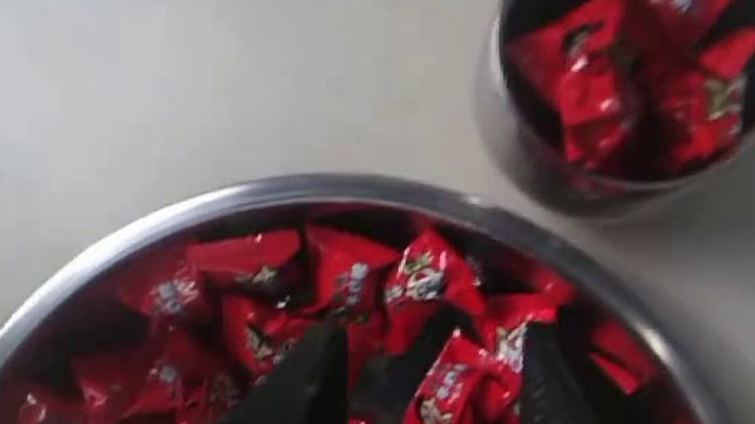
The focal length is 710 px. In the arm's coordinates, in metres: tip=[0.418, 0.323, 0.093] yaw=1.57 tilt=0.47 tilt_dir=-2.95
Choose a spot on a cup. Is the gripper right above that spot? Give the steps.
Cup: at (557, 177)
Going straight down, the gripper lands at: (460, 321)
Error right in the picture ≈ 0.024 m
Error up in the picture ≈ 0.039 m
Picture right, in the arm's axes = (cos(yaw), sin(yaw)) = (cos(1.57), sin(1.57)) = (0.001, 1.000)
Picture up, in the arm's axes = (-sin(yaw), cos(yaw)) = (-1.000, 0.001)
Move = error right * picture right + error up * picture up = 0.024 * (0.001, 1.000) + 0.039 * (-1.000, 0.001) = (-0.039, 0.024) m
Target = tip + move = (0.418, 0.323) + (-0.039, 0.024) = (0.379, 0.347) m
Length of the move = sqrt((-0.039)^2 + 0.024^2) = 0.046 m
Lined up (within 0.02 m)? 0.046 >= 0.02, so no
